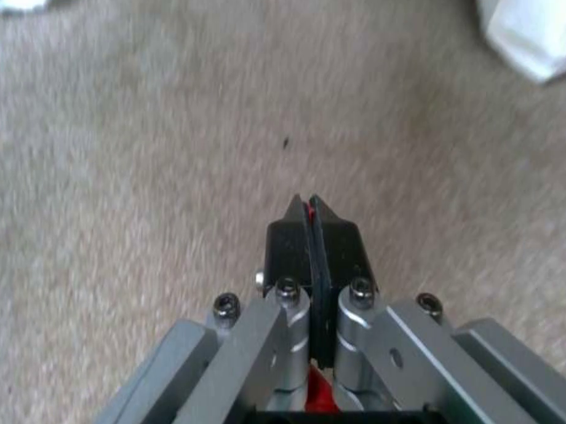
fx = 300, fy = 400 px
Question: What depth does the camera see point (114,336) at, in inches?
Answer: 6.2 in.

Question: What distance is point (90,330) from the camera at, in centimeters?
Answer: 15.7 cm.

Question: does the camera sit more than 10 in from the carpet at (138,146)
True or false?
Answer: False.

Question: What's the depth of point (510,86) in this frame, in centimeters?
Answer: 20.1 cm.

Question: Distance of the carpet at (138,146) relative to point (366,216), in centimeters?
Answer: 14.6 cm.

